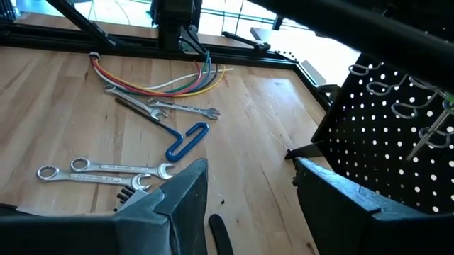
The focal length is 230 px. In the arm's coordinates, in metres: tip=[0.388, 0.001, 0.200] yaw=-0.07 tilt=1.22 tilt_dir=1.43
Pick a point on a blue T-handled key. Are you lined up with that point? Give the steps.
Blue T-handled key: at (186, 139)
Going straight down, the gripper lands: below the image
Gap right in the image ~ -0.046 m
Gap up in the image ~ 0.216 m
Image right, in the arm's axes = (cos(yaw), sin(yaw)) = (cos(-0.07), sin(-0.07)) = (0.998, -0.070)
Image up, in the arm's axes = (-sin(yaw), cos(yaw)) = (0.070, 0.998)
Move = gap right * image right + gap up * image up = -0.046 * (0.998, -0.070) + 0.216 * (0.070, 0.998) = (-0.031, 0.219) m
New position = tip + move = (0.388, 0.001) + (-0.031, 0.219) = (0.357, 0.220) m
Length of the move = sqrt((-0.031)**2 + 0.219**2) = 0.221 m
Lined up (within 0.02 m)? 0.221 >= 0.02, so no
